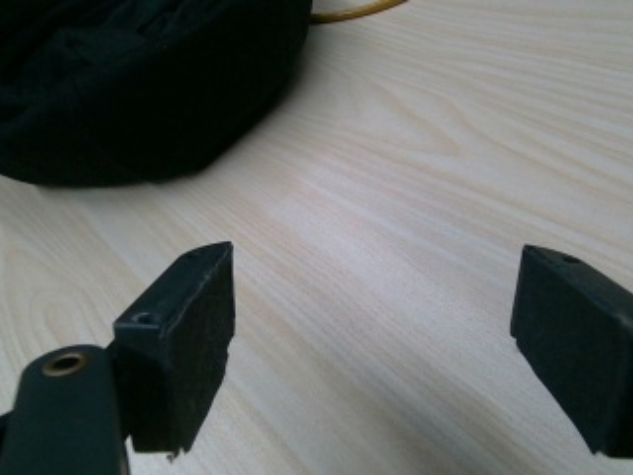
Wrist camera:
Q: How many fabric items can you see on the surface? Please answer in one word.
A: One
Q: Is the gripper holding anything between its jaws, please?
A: No, nothing.
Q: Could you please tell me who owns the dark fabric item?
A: I can't tell from the photo who owns it.
Q: please estimate depth for the hat at pixel (111, 80)
(Unit: inches)
A: 7.2
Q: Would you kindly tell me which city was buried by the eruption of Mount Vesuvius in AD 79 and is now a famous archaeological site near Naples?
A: The city was Pompeii, though nearby Herculaneum was buried as well.
Q: Tell me the distance between pixel (46, 311) and the hat at pixel (111, 80). (Unit: inches)
A: 4.1
